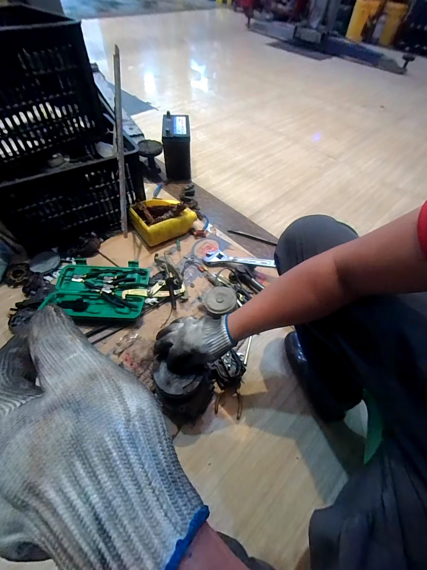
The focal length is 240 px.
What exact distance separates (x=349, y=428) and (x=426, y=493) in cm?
40.7

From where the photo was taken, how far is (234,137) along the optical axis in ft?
5.219

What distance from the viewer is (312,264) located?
14.73 inches

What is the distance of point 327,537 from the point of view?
0.789ft

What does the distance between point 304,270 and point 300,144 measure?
1615mm

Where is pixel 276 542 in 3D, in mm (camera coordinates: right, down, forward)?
(129, 528, 498)

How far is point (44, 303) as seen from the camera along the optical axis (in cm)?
73.4

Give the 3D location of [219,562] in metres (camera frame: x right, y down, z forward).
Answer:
(0.002, 0.114, 0.099)

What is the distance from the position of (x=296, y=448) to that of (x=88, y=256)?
886 mm

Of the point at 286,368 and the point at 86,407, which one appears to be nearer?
the point at 86,407

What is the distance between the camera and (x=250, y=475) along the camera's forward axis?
0.564 meters

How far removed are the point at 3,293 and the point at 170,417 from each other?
68.6 centimetres

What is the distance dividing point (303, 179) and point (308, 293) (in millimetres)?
1167

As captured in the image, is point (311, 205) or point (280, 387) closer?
point (280, 387)

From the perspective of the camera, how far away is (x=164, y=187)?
117.4 centimetres

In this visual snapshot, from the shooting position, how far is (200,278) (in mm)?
867

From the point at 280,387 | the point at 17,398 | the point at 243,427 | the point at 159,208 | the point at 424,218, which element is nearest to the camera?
the point at 17,398

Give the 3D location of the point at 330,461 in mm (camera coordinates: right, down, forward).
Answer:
(282, 426, 584)

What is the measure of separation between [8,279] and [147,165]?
77.7cm

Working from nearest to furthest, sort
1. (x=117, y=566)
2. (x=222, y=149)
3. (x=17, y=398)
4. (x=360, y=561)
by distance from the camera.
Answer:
(x=117, y=566), (x=17, y=398), (x=360, y=561), (x=222, y=149)

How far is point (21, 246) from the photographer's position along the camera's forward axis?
83.6 cm

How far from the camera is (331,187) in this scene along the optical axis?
133.3cm

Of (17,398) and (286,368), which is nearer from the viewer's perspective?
(17,398)
